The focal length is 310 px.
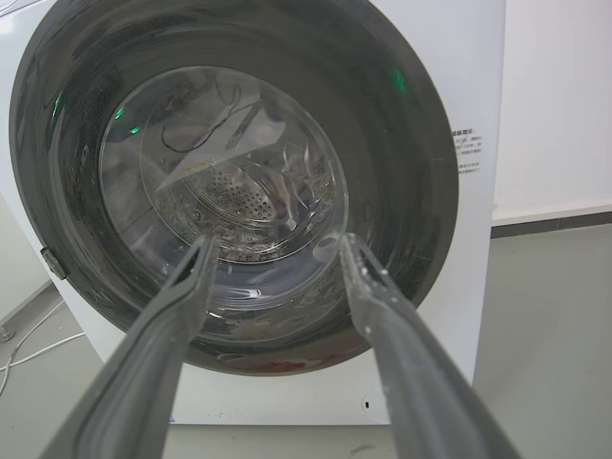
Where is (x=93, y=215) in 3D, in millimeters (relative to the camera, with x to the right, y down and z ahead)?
(-273, -18, 376)

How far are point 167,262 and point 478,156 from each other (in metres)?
0.401

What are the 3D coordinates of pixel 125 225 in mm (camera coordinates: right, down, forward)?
(-242, -5, 397)

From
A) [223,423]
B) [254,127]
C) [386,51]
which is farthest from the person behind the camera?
[223,423]

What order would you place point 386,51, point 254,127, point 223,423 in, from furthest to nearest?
point 223,423 → point 254,127 → point 386,51

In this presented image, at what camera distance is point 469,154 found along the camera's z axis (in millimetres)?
307

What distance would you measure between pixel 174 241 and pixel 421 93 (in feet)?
1.171

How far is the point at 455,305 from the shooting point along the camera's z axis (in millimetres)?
400

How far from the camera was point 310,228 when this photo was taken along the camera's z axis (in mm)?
405

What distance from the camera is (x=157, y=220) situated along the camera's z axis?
1.377ft

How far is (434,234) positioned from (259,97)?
22.4 centimetres

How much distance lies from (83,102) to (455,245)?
0.426m

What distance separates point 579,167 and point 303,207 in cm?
80.5

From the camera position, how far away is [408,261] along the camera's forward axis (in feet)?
1.082

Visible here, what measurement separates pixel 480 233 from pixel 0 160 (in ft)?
1.863

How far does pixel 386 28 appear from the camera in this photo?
24.2 cm

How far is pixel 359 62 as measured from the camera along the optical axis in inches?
10.21

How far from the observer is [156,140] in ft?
1.204

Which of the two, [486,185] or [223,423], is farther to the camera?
[223,423]

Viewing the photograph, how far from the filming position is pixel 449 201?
0.950 feet

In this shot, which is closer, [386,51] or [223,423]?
[386,51]

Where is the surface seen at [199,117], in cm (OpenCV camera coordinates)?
(-12.3, -13.0, 35.1)

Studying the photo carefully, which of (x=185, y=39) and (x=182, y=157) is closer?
(x=185, y=39)
